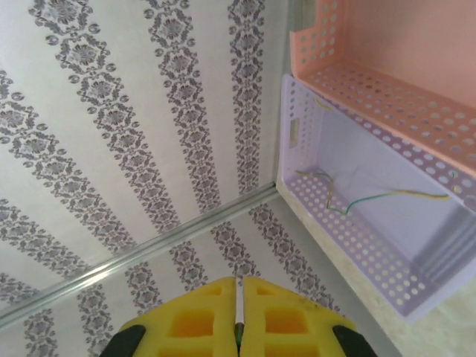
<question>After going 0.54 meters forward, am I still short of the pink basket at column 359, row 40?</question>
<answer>no</answer>
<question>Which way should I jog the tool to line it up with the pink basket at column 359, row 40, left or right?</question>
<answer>right</answer>
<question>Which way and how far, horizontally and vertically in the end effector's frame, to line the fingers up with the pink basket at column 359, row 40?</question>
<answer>right by 0.163 meters, then up by 0.074 meters</answer>
